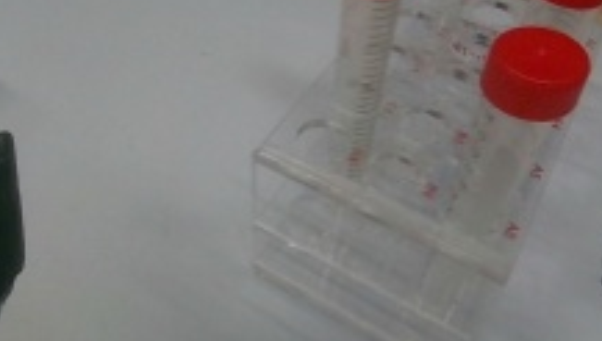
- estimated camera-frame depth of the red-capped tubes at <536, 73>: 0.129 meters
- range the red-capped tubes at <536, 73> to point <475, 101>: 0.079 meters
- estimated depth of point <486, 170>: 0.156 meters
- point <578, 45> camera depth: 0.134 meters
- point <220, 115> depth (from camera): 0.291 meters
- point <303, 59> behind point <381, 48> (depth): 0.141 meters
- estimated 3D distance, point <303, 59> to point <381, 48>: 0.144 meters
